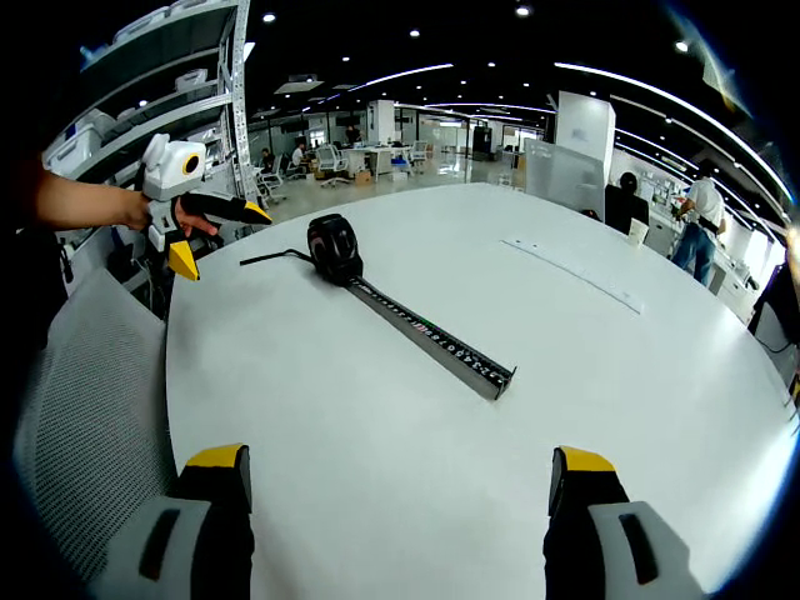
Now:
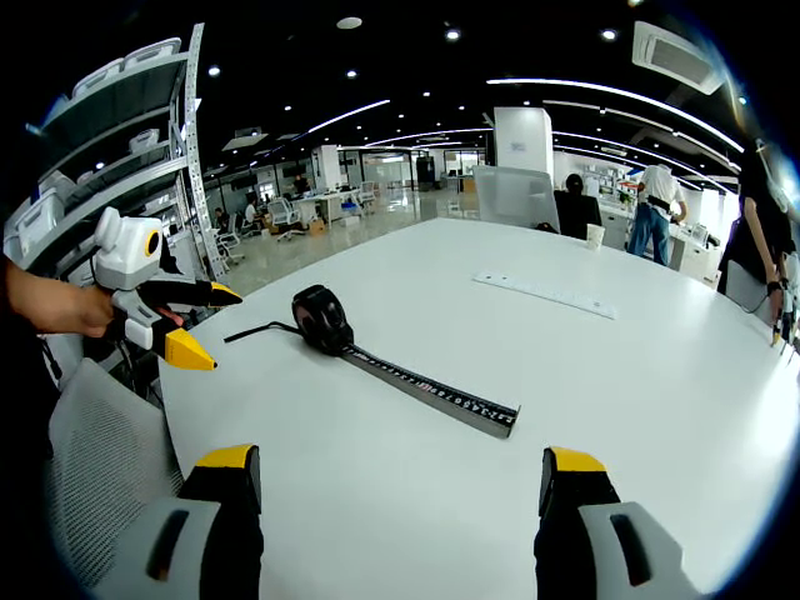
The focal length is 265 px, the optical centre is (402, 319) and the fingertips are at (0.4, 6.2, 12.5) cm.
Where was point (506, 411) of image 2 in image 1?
[500, 370]
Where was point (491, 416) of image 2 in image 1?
[483, 372]
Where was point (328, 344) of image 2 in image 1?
[333, 271]
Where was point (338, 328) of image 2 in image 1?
[347, 257]
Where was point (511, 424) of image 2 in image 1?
[503, 385]
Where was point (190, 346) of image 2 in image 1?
[183, 257]
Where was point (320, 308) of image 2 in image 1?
[332, 234]
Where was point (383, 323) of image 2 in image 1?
[401, 266]
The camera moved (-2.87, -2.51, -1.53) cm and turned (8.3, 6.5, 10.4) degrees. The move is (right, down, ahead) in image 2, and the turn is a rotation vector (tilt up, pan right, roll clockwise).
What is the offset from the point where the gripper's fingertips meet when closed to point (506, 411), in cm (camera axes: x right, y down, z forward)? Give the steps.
In image 1: (500, 370)
Lens distortion: too large to triangulate
Depth by eye ≈ 22.4 cm
Right of the camera ≈ 9.8 cm
Down from the camera ≈ 8.7 cm
Offset = (right, down, depth) - fingertips = (9.8, 8.7, 22.4) - (0.4, 6.2, 12.5) = (9.4, 2.5, 9.9) cm
Is that point where the fingertips would close? no
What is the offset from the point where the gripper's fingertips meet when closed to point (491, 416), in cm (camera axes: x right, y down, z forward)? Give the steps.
In image 1: (483, 372)
Lens distortion: too large to triangulate
Depth by eye ≈ 22.4 cm
Right of the camera ≈ 8.3 cm
Down from the camera ≈ 9.1 cm
Offset = (right, down, depth) - fingertips = (8.3, 9.1, 22.4) - (0.4, 6.2, 12.5) = (7.9, 2.9, 9.9) cm
Is that point where the fingertips would close? no
